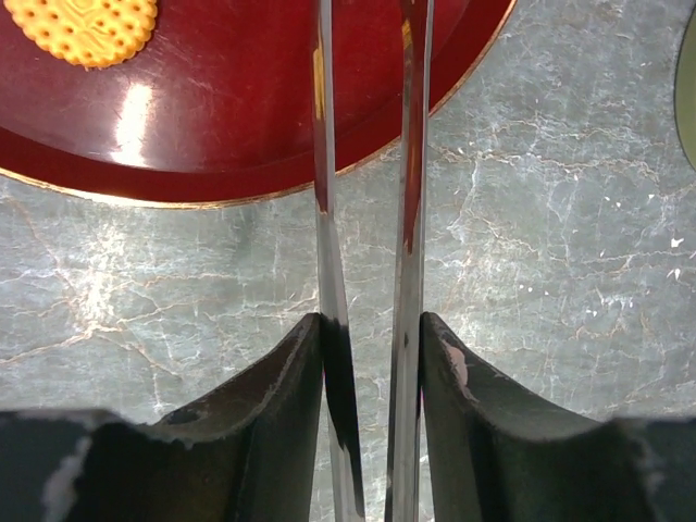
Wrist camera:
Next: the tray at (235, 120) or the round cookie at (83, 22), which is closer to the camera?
The round cookie is nearer the lens.
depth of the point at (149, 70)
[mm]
Close to 194 millimeters.
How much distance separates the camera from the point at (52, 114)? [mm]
Looks like 190 millimeters.
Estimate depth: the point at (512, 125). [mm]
Looks like 247 millimeters.
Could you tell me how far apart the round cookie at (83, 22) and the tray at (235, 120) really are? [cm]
Just about 6.2 centimeters.
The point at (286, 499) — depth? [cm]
Its depth is about 8.6 centimeters.
